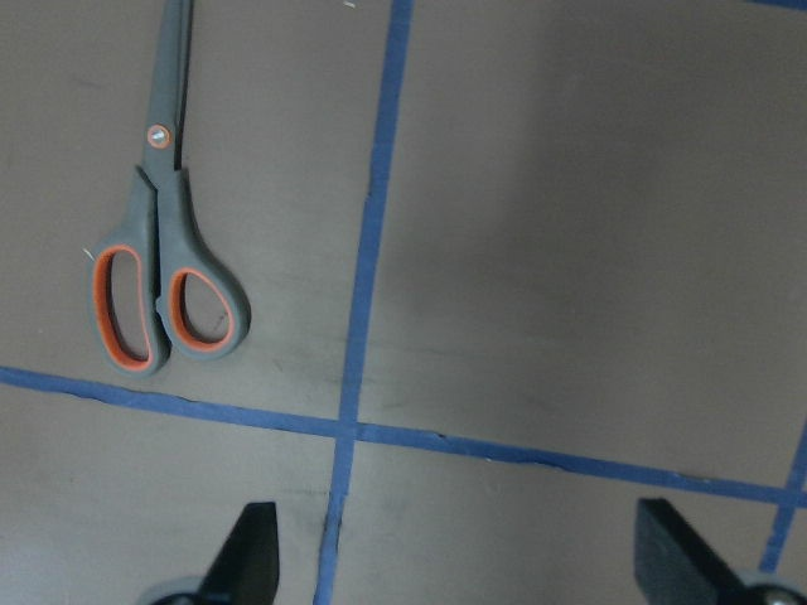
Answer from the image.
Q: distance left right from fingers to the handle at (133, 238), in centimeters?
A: 14.9 cm to the left
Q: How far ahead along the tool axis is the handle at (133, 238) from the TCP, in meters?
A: 0.138 m
